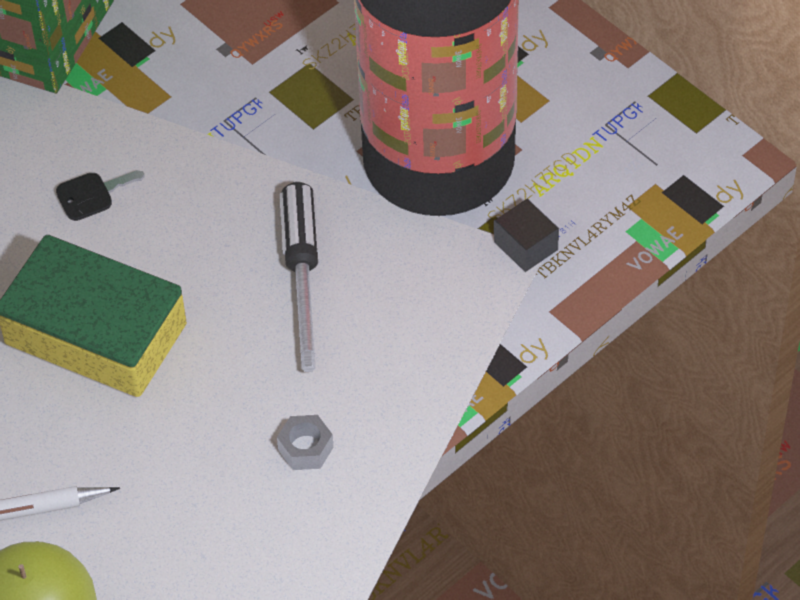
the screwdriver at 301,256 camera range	4.8 ft
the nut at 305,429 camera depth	4.6 ft
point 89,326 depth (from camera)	4.7 ft
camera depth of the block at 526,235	4.8 ft
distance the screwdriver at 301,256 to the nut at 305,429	0.3 ft
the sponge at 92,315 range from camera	4.7 ft
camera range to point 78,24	5.1 ft
